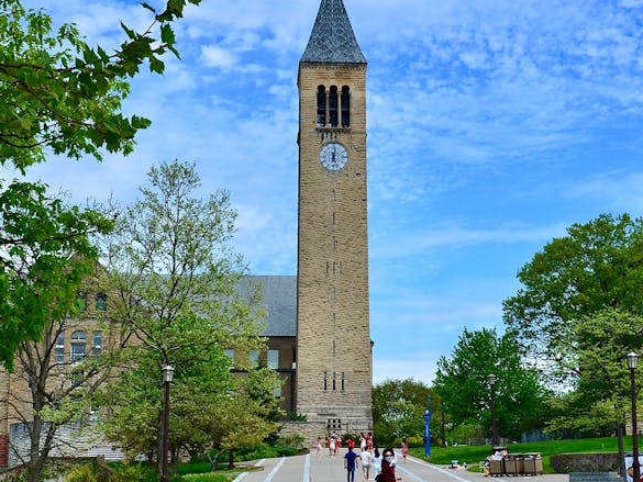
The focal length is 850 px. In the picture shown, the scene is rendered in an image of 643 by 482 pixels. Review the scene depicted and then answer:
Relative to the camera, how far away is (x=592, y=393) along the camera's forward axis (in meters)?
45.8

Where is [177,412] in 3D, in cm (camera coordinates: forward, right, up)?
(3119, -528, -629)

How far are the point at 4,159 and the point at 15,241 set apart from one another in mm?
2265

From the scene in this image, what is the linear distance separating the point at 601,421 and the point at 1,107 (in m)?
32.7

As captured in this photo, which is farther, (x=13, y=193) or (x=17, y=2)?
(x=17, y=2)

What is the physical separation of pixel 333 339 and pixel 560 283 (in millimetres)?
21264

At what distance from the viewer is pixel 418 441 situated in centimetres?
7513

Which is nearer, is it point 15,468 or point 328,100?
point 15,468

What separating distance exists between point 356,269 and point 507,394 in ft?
67.6

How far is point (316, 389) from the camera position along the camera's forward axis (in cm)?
7104

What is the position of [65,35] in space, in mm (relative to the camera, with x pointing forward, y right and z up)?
(16847, -5048, 4050)

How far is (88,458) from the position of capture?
32.2 m

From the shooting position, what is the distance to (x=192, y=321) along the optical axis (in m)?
28.9

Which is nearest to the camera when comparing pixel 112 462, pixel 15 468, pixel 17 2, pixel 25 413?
pixel 17 2

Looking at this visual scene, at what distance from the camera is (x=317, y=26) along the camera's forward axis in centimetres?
7862

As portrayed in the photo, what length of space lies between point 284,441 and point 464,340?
1686 cm

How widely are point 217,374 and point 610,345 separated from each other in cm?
1832

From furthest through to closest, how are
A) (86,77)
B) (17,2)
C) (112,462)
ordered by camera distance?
(112,462), (17,2), (86,77)

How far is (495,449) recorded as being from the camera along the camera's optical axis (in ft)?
132

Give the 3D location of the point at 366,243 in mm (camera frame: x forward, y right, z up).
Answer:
(72266, 3816, -192)

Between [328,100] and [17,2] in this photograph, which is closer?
[17,2]

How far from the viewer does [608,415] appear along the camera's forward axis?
35.3 metres

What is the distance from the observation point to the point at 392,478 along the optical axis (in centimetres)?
1791
